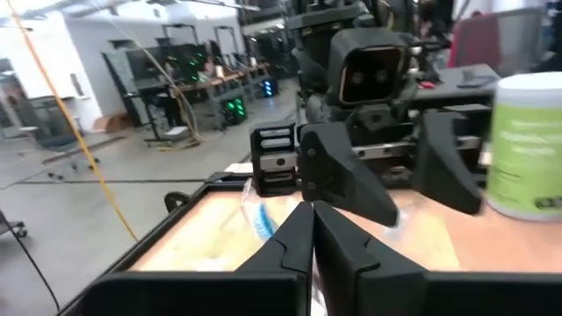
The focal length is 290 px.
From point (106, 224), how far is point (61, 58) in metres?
4.612

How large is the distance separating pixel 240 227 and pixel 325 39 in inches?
16.88

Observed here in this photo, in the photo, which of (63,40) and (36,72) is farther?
(63,40)

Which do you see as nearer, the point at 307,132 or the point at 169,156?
the point at 307,132

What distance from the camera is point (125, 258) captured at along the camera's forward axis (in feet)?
1.657

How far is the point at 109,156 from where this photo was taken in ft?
15.270

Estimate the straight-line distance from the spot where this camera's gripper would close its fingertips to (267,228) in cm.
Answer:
13.2

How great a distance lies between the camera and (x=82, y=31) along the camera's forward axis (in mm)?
5257

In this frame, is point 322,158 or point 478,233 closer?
point 322,158

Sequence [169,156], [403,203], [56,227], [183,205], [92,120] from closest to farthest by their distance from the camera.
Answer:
1. [403,203]
2. [183,205]
3. [56,227]
4. [169,156]
5. [92,120]

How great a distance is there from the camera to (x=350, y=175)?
0.537 ft

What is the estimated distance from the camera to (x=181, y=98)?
4831mm

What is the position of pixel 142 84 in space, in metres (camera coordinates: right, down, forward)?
(-2.265, -1.225, 4.546)

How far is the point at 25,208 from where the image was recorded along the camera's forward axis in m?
3.177

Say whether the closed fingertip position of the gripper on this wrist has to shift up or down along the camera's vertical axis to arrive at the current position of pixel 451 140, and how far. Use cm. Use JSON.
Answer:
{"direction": "up", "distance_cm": 3.2}

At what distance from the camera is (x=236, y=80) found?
5446mm

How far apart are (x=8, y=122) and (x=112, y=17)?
99.20 inches

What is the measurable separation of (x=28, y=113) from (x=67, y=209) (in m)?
2.393

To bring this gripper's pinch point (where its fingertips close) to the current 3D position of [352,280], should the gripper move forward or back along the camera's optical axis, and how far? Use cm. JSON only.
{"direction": "back", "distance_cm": 5.0}

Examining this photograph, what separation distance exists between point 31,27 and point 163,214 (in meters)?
5.262

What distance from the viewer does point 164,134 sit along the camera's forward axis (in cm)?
473.0

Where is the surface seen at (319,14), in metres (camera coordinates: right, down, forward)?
(0.029, -0.120, 0.232)

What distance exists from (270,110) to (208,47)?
1.720 meters

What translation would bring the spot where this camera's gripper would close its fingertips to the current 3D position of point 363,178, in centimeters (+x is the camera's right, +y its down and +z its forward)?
(3.5, -0.9, 5.0)

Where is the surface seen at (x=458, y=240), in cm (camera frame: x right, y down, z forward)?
(26.9, 12.3, 43.2)

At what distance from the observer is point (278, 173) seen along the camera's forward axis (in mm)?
210

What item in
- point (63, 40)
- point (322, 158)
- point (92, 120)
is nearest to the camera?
point (322, 158)
